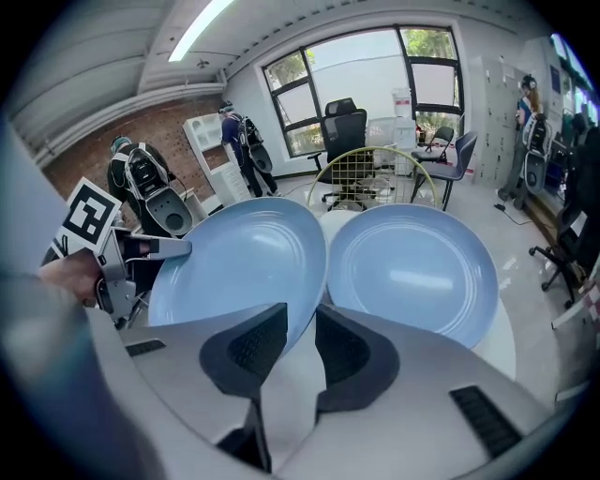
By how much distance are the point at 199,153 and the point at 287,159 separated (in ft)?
6.070

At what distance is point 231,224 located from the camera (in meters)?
0.171

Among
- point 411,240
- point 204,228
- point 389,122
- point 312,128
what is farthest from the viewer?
point 312,128

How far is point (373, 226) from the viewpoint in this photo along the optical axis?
9.88 inches

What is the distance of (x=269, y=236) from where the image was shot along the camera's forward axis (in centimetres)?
15.7

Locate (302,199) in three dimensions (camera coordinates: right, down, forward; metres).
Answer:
(0.004, -0.522, 2.048)

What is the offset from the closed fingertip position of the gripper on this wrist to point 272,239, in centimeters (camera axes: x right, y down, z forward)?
(-2.6, -4.8, 4.9)

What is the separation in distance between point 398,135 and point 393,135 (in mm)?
299

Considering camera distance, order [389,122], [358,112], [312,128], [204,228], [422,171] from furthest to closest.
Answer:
[312,128]
[389,122]
[358,112]
[422,171]
[204,228]

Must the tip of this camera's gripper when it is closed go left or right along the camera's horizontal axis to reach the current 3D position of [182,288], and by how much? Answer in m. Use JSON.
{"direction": "left", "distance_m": 0.168}

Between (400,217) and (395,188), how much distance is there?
1.787 metres

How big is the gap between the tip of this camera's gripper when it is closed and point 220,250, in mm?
113

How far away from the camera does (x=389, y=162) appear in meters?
1.412

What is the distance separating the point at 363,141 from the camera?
1.260 m

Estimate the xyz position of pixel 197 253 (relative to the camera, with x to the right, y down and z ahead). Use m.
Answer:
(-0.168, 0.030, 0.198)

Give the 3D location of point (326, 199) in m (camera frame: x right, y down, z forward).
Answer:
(0.325, -0.469, 1.828)

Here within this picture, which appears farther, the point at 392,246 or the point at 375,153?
the point at 375,153

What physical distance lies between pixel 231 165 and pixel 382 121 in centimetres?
254.3

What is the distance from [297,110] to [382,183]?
2297mm

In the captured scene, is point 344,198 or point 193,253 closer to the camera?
point 193,253

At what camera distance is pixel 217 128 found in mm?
2336

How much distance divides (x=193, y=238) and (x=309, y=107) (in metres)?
3.238

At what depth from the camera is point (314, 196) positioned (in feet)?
6.577

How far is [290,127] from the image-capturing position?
2661mm

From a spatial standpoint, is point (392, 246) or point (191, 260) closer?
point (191, 260)

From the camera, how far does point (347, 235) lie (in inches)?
9.54
